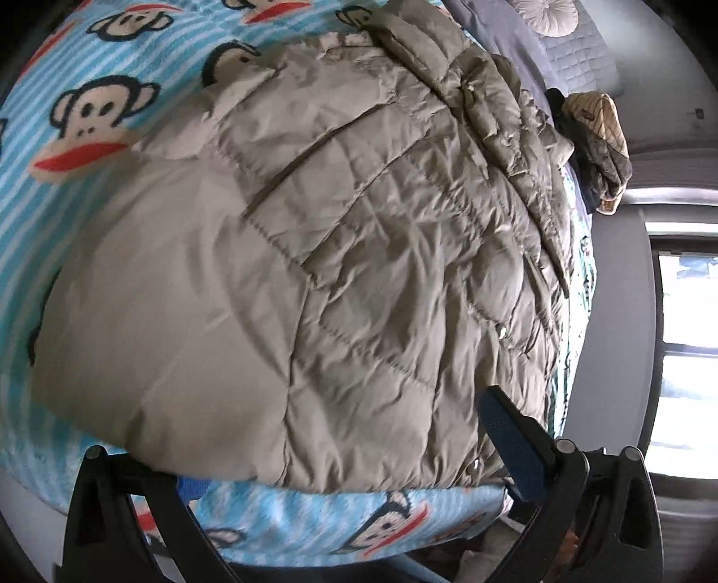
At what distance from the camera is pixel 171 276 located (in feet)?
0.265

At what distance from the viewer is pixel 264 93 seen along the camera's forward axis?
0.109 m

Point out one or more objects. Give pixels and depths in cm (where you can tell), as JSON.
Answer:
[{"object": "large beige quilted jacket", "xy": [315, 251], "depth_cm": 12.7}, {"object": "blue striped blanket", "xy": [58, 215]}, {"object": "window", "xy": [692, 341]}, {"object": "slanted pocket slit", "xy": [286, 173], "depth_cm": 12.2}]

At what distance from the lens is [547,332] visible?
0.344 meters

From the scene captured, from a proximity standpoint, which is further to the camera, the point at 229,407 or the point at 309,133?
the point at 309,133

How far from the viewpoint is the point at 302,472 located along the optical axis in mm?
106

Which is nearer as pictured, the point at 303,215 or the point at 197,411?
the point at 197,411

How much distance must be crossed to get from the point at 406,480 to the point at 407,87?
0.297 meters

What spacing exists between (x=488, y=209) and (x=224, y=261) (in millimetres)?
208

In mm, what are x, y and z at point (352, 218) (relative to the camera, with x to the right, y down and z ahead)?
(-4, -46, 141)

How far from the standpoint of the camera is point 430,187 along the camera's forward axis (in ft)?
0.583

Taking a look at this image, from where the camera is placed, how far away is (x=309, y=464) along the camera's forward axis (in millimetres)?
108

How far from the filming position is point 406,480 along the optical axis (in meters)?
0.148

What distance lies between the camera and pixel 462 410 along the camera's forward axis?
6.98 inches

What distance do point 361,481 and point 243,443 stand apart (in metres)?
0.072

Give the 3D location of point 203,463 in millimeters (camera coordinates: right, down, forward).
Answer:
(-57, 57, 76)

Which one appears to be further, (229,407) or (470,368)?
(470,368)

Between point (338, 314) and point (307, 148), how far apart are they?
90mm
